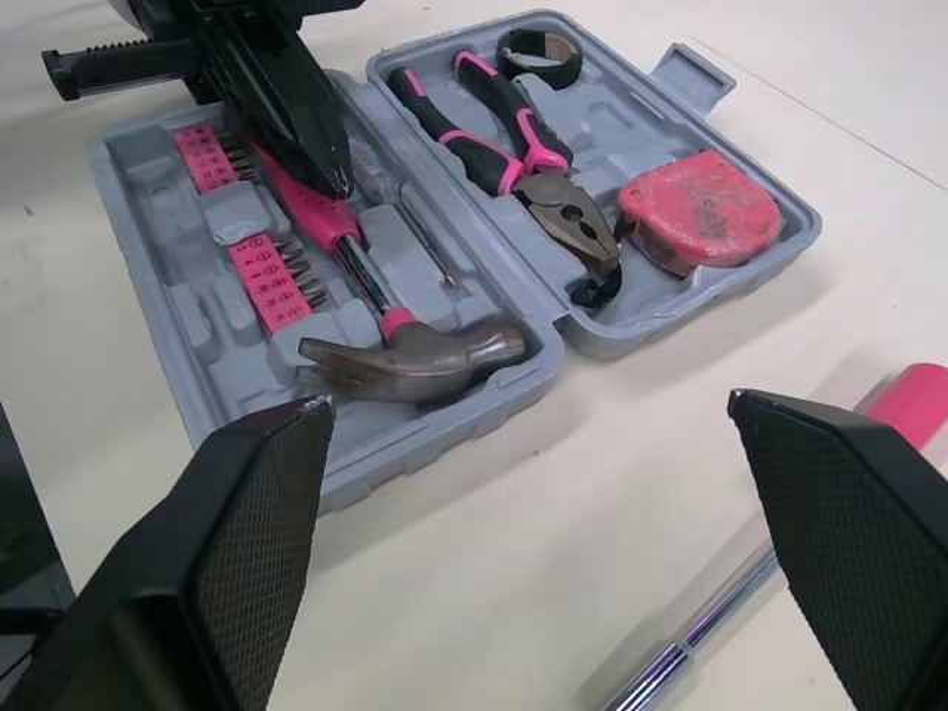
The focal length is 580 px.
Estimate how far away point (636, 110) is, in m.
0.287
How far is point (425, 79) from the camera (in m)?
0.301
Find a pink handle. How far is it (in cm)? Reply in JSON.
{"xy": [328, 218], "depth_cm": 22.6}
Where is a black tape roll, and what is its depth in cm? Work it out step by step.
Position in the image: (528, 43)
Edge pixels: (498, 47), (579, 66)
Apparent size = sqrt((579 - 498)^2 + (66 - 47)^2) = 83 px
Actual size: about 4.3 cm
Distance = focal length * actual size / apparent size = 580 * 4.3 / 83 = 30.0 cm
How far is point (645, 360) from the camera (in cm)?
21.7
